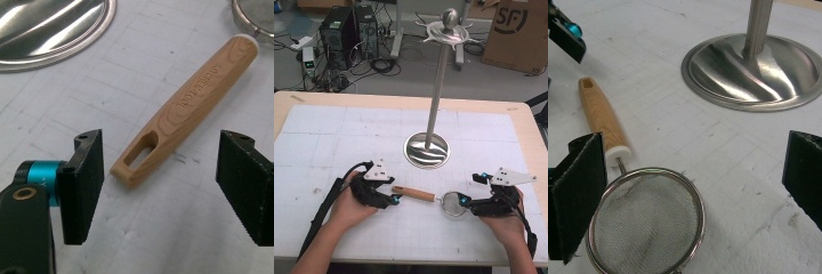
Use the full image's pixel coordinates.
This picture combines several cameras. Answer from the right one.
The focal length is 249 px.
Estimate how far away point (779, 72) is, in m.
0.237
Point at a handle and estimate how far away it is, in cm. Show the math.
Location: (604, 120)
Edges: (588, 127), (615, 114)
Apparent span = √((615 - 588)² + (127 - 114)²) = 30 px
Real span ≈ 2.3 cm
Depth = focal length × real span / apparent span = 249 × 2.3 / 30 = 19.1 cm
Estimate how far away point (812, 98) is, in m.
0.215
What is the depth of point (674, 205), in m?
0.161
